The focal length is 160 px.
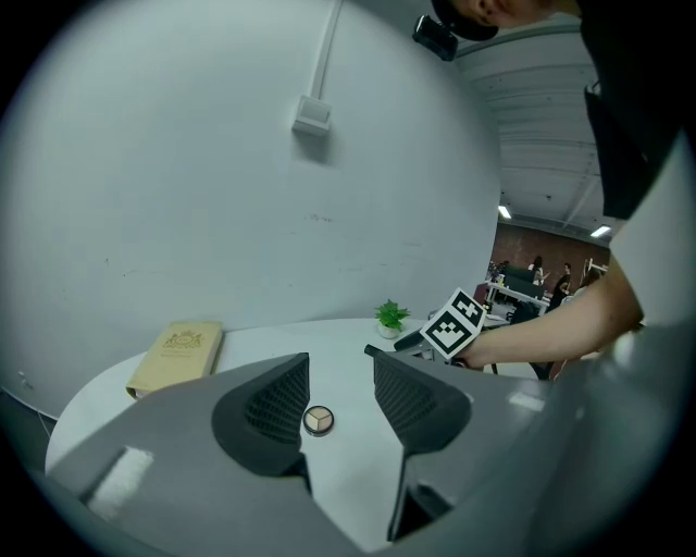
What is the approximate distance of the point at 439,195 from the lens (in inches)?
26.52

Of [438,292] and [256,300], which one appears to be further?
[438,292]

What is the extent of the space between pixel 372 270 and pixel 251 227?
41.2 cm

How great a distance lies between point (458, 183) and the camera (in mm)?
739

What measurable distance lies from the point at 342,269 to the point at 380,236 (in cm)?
18.2

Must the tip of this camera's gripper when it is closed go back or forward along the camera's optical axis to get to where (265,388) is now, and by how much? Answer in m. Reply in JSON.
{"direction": "back", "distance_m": 0.054}

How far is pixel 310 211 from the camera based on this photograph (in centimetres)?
41.9

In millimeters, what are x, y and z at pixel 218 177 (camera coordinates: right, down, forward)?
(-287, -225, 285)

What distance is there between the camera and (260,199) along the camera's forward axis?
0.349 metres

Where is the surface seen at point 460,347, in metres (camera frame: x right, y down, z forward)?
(0.169, 0.103, 0.197)

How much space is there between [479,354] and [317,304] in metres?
0.434

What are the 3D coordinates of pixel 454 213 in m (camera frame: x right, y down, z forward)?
(0.614, -0.350, 0.781)

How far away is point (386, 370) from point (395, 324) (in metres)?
0.369

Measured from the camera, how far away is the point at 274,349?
0.369 m

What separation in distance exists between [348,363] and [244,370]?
0.339m

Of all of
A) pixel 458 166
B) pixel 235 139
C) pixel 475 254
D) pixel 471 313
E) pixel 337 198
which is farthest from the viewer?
pixel 475 254

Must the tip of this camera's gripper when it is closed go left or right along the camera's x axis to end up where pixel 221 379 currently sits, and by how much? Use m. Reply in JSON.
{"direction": "left", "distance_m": 0.061}

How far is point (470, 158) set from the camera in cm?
75.8

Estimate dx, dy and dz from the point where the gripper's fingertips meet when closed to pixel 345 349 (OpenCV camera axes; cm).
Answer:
(-0.4, 13.8, 29.4)

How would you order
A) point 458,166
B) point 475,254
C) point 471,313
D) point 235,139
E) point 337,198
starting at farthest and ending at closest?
point 475,254
point 458,166
point 337,198
point 235,139
point 471,313

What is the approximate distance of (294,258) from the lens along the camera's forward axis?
0.437m

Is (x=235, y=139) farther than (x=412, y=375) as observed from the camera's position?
Yes

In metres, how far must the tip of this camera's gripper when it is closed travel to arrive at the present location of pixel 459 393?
0.074

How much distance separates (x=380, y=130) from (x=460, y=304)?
1.889 ft

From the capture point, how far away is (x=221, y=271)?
352 mm

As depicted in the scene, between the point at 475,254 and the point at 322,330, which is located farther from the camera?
the point at 475,254

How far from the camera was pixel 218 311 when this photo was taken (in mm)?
370
